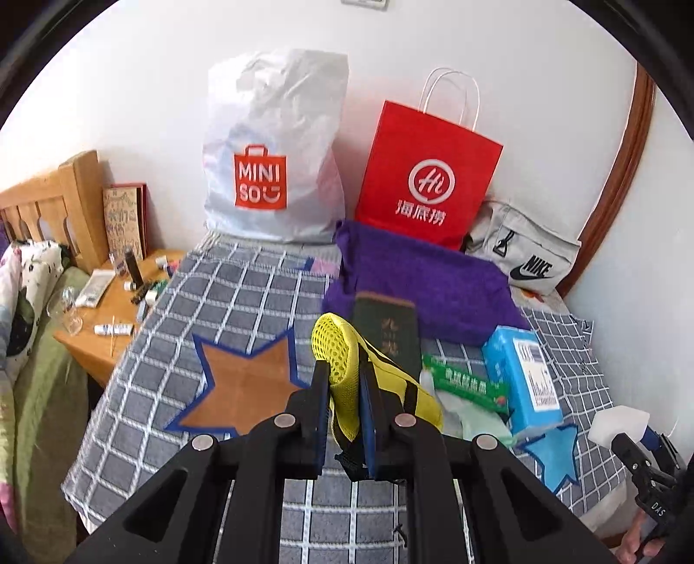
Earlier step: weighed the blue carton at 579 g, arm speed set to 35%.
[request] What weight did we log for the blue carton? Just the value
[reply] 579 g
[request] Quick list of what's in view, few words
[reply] Shopping bags, purple cloth, star shapes, dark book-like item, green packet, blue carton, yellow mesh item, bedside table
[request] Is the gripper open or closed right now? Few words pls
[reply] Closed on a yellow mesh item
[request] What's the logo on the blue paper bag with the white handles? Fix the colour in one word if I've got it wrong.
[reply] Red
[request] Work out how far the spot at (347,368) is from the camera's viewpoint. In cm, please. Format: JSON
[reply] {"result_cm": 11.2}
